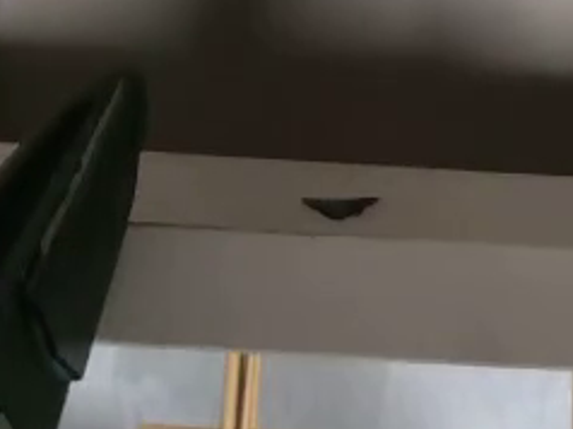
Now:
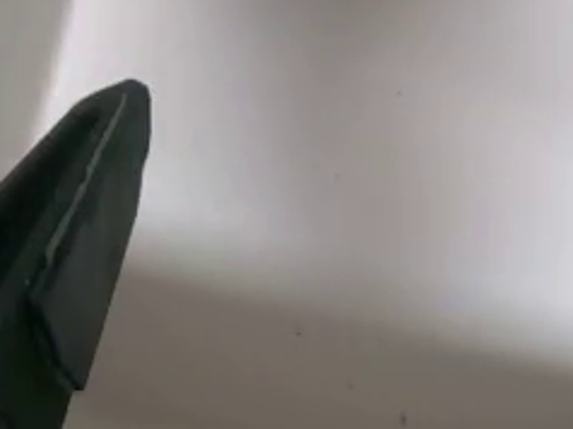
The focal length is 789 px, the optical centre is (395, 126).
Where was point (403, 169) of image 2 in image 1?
out of view
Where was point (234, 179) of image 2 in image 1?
out of view
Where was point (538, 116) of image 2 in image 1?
out of view
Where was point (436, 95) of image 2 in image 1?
out of view
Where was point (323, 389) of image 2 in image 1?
out of view
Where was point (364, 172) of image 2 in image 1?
out of view
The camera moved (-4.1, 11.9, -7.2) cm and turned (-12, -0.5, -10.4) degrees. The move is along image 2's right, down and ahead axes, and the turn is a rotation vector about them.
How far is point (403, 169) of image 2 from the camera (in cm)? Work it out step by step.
In image 1: out of view, so can't triangulate
Depth ≈ 33.6 cm
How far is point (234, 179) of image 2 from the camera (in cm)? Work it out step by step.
In image 1: out of view, so can't triangulate
Depth ≈ 33.5 cm
